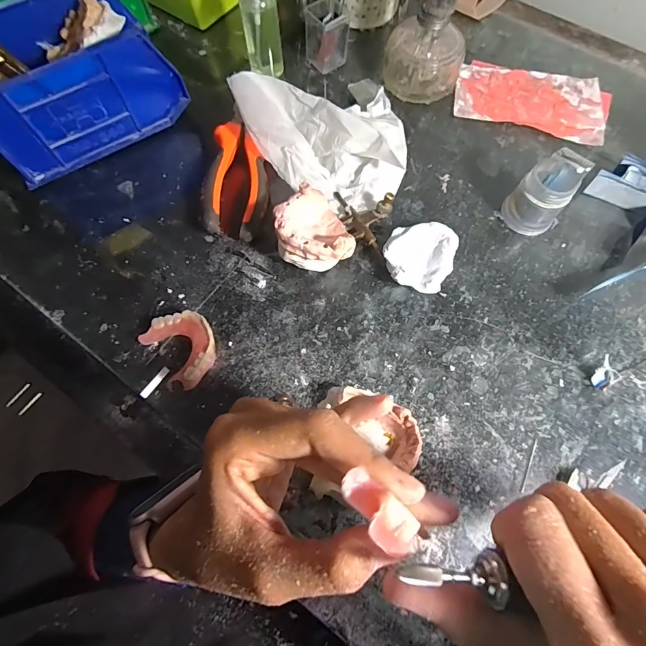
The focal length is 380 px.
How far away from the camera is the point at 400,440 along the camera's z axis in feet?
0.859

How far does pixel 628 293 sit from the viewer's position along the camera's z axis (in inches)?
12.58

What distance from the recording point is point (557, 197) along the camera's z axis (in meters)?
0.300

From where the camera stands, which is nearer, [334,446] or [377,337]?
[334,446]

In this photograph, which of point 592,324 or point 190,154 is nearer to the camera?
point 592,324

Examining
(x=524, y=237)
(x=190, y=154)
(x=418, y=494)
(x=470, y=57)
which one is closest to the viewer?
(x=418, y=494)

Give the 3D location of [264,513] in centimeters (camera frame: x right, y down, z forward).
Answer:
(-2.3, 7.5, 15.2)

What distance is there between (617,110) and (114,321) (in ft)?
1.734

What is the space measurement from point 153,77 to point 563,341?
41.8cm

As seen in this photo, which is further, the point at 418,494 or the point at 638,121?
the point at 638,121

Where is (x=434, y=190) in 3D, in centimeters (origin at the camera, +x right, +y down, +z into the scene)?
(10.4, -12.4, 35.8)

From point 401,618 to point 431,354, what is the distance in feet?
0.578

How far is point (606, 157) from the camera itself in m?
0.375

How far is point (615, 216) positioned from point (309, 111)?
29.0cm

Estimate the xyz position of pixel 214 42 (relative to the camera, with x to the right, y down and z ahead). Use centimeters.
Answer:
(-12.2, -31.5, 43.1)

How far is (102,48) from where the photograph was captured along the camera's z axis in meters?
0.306

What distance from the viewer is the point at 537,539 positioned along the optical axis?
0.115 metres

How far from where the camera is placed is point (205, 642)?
25.6cm

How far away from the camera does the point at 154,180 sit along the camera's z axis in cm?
36.4

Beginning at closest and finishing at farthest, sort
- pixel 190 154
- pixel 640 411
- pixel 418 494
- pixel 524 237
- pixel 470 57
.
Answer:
pixel 418 494
pixel 640 411
pixel 524 237
pixel 190 154
pixel 470 57

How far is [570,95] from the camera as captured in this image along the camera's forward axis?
0.391m

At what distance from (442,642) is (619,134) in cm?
46.7

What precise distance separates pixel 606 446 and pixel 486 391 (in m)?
0.090
